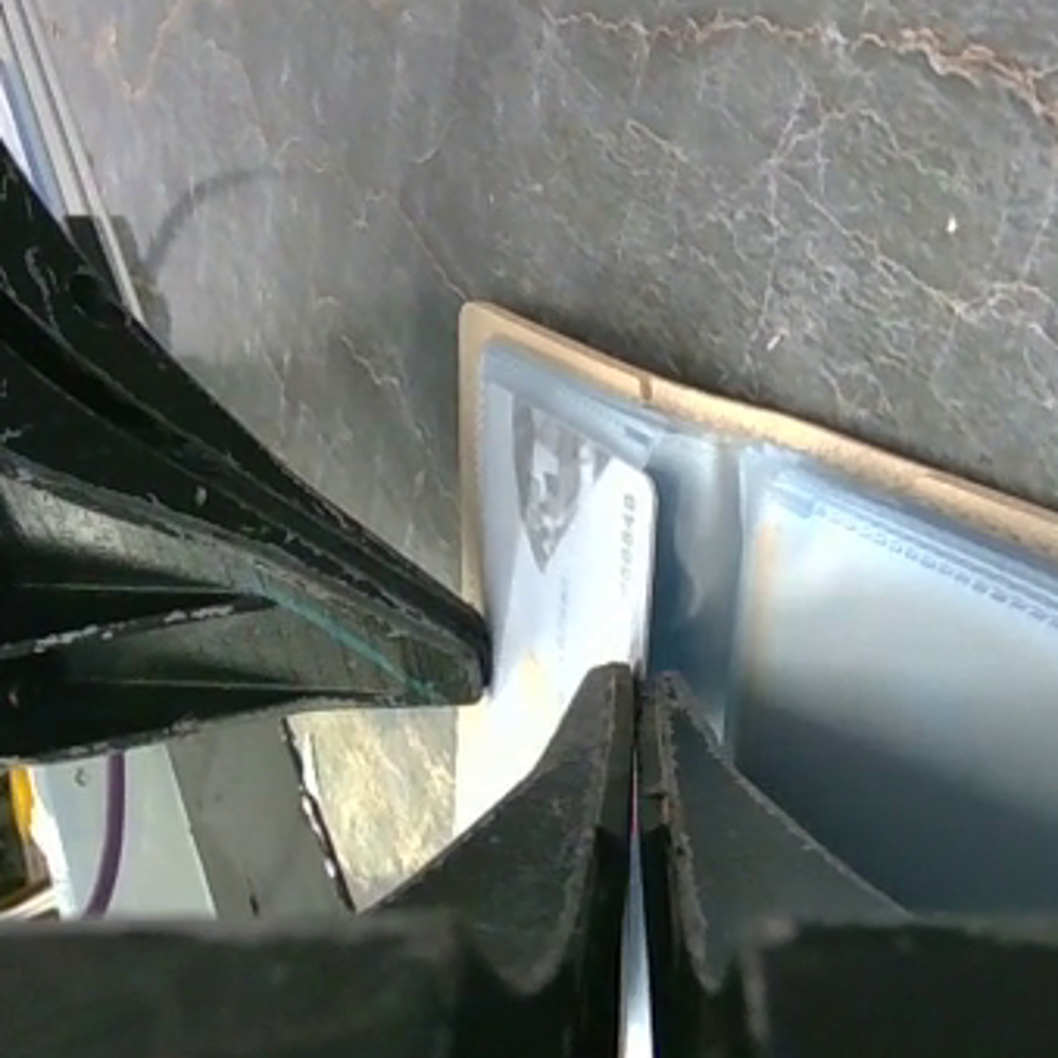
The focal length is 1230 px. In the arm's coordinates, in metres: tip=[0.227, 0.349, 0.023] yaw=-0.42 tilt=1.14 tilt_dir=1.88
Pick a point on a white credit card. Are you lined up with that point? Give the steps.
White credit card: pixel (563, 522)
Spot straight below the gripper: (718, 679)
Offset right in the picture ≈ -0.021 m
Offset up in the picture ≈ 0.019 m
Picture right, in the arm's axes = (cos(yaw), sin(yaw)) = (cos(-0.42), sin(-0.42)) = (0.913, -0.408)
Picture up, in the arm's axes = (-sin(yaw), cos(yaw)) = (0.408, 0.913)
Move = offset right · picture right + offset up · picture up = -0.021 · (0.913, -0.408) + 0.019 · (0.408, 0.913) = (-0.011, 0.026) m
New position = tip + move = (0.227, 0.349) + (-0.011, 0.026) = (0.216, 0.375) m
Length of the move = √((-0.011)² + 0.026²) = 0.028 m
Lined up (within 0.02 m)? 0.028 ≥ 0.02, so no
